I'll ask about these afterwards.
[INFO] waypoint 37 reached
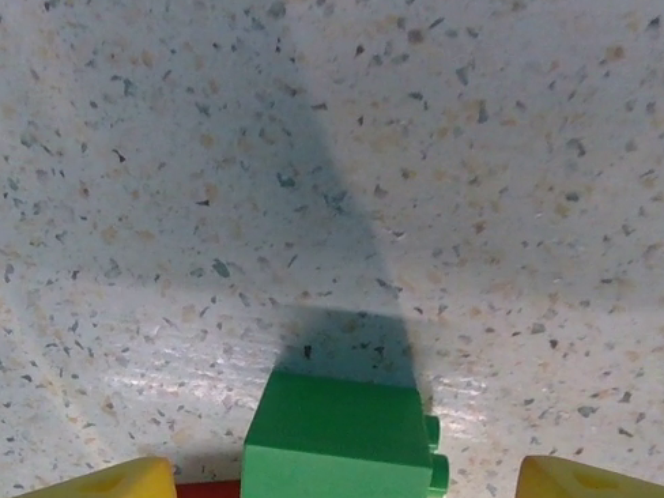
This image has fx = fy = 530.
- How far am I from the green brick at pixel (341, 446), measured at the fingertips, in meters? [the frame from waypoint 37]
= 0.016
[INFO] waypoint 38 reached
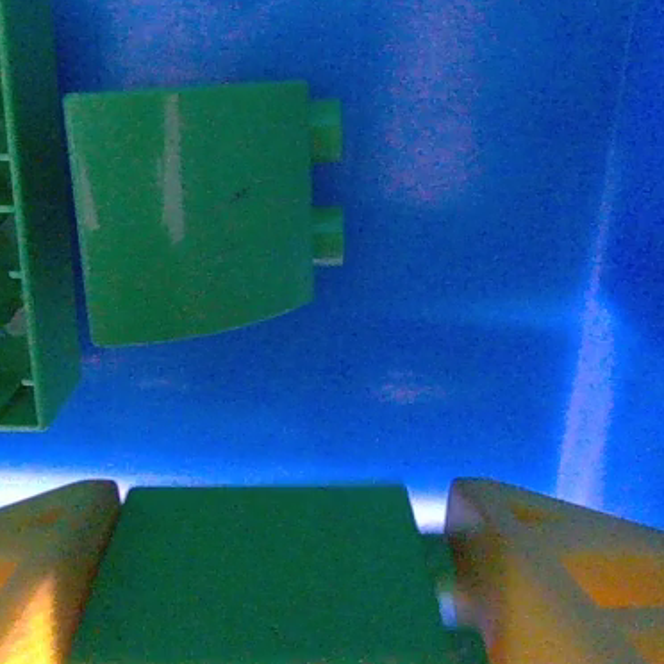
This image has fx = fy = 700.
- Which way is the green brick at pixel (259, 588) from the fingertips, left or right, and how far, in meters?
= left 0.003
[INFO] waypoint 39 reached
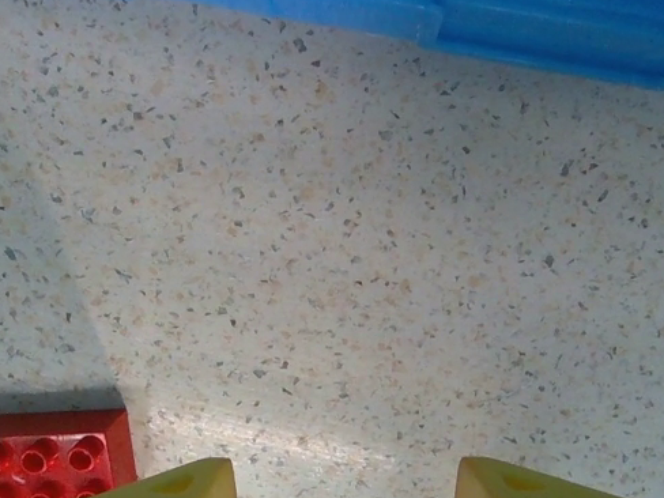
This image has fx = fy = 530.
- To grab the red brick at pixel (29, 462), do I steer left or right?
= left
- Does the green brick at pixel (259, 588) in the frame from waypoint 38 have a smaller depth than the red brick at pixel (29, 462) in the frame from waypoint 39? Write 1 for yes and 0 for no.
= 1
